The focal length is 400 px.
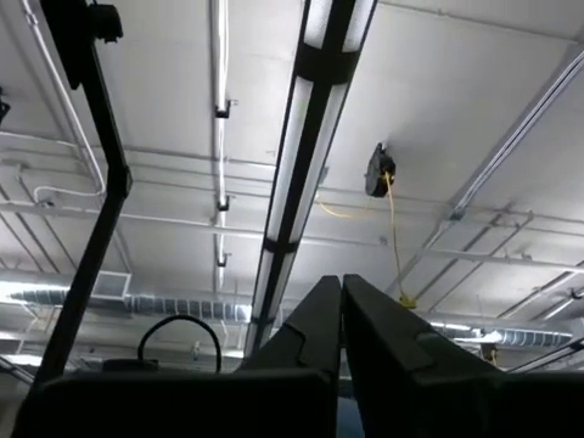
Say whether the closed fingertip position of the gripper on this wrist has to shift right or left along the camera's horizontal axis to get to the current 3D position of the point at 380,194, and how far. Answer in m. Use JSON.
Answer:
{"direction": "right", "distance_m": 0.590}

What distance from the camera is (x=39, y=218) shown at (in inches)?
128.82

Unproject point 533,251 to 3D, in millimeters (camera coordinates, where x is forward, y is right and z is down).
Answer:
(3440, 2162, 289)

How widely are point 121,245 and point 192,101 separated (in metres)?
1.854

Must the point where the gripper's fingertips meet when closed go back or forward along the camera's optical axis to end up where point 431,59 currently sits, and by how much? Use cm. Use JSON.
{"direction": "forward", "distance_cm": 196.0}

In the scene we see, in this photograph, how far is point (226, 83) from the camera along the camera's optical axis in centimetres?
219.6

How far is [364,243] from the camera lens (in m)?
3.477

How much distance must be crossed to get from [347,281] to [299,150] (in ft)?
5.208

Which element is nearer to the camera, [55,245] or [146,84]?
[146,84]

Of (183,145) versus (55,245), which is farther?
(55,245)

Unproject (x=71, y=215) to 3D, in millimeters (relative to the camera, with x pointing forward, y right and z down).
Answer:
(3130, -1758, -24)

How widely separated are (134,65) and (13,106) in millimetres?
952

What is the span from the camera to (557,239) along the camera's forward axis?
10.731ft

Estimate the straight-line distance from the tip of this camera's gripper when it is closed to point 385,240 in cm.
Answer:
341.9

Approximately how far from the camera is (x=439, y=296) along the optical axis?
4.190 meters

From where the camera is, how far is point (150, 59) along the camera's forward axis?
2096mm

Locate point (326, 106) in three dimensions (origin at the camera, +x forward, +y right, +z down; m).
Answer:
(1.471, 0.131, -0.422)

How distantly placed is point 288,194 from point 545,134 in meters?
1.748

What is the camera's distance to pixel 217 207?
3.098 meters

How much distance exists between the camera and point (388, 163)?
8.490 feet

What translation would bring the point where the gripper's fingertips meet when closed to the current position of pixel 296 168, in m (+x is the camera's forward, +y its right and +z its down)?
(1.632, 0.007, -0.243)

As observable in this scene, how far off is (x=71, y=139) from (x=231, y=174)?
109.1 cm

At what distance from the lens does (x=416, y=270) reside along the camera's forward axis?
3795 mm

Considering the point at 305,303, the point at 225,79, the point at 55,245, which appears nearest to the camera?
the point at 305,303

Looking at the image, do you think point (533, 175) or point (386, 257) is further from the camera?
point (386, 257)

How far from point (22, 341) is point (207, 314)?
2.431m

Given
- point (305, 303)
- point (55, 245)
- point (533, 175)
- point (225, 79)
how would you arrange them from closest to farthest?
1. point (305, 303)
2. point (225, 79)
3. point (533, 175)
4. point (55, 245)
